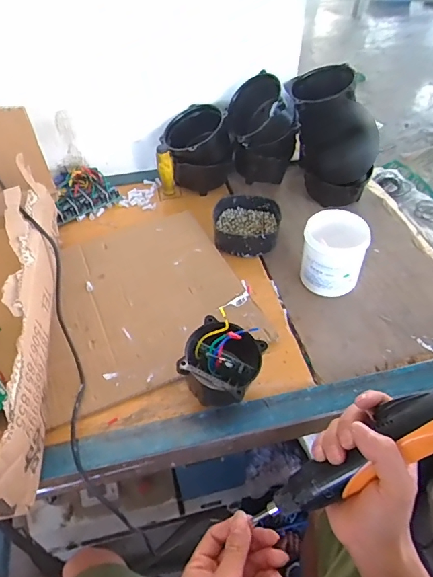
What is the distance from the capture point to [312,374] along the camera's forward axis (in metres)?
0.600

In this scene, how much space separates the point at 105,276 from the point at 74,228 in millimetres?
173

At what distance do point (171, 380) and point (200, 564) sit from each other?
0.220 meters

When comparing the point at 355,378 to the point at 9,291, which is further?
the point at 355,378

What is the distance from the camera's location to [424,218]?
5.488 feet

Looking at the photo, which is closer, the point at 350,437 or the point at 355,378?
the point at 350,437

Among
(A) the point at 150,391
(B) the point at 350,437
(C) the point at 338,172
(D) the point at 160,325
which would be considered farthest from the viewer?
(C) the point at 338,172

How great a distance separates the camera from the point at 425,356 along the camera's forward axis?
619 millimetres

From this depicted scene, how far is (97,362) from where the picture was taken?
0.597 metres

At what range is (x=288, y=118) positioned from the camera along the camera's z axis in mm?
804

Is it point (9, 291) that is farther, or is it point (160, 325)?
point (160, 325)

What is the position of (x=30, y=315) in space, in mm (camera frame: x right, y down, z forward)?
(-222, 33, 508)

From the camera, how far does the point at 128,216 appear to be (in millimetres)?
847

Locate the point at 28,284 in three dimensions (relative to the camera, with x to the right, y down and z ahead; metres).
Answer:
(-0.234, -0.005, 0.529)

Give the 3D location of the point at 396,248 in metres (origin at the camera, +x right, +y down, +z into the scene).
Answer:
(0.330, -0.073, 0.779)

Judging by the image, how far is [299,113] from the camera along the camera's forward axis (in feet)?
2.878

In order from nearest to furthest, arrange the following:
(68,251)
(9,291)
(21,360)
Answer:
1. (21,360)
2. (9,291)
3. (68,251)

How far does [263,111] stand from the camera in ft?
2.895

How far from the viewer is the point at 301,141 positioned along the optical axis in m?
0.921

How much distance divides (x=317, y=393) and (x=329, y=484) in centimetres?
20.1

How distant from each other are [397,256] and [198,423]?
1.570 feet

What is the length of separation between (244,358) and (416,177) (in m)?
2.160

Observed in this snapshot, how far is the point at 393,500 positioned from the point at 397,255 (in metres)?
0.532
